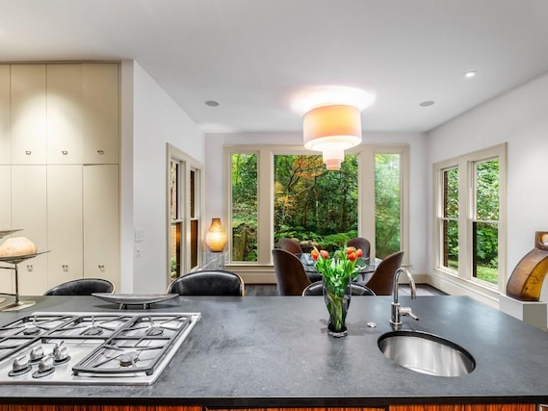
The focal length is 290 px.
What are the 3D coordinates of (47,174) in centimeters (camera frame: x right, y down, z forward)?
(-214, -29, 283)

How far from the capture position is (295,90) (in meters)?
3.48

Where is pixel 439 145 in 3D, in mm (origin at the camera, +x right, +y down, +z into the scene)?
(2862, -1032, 5046)

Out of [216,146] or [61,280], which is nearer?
[61,280]

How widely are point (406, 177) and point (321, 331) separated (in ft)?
15.9

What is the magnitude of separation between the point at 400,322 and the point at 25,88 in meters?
3.69

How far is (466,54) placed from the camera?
8.70ft

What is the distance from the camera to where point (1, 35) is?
7.80 ft

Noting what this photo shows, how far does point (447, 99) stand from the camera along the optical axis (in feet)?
12.4

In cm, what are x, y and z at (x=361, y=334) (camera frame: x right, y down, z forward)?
(39, 58, 131)

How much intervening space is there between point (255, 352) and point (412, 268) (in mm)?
5140

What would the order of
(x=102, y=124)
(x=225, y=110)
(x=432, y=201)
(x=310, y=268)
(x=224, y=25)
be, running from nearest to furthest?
(x=224, y=25) < (x=102, y=124) < (x=310, y=268) < (x=225, y=110) < (x=432, y=201)

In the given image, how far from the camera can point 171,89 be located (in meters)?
3.49

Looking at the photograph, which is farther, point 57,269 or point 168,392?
point 57,269

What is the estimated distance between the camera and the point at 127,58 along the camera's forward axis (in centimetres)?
277

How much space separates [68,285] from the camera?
6.96 feet

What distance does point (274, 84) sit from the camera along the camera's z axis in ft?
10.9

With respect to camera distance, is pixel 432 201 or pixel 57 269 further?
pixel 432 201

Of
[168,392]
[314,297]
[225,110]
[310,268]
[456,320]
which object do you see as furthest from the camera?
[225,110]

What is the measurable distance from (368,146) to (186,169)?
3.30 metres

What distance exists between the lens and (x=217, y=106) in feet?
13.4

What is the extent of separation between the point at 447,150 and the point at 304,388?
5.01 metres

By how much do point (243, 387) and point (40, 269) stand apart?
2888 millimetres
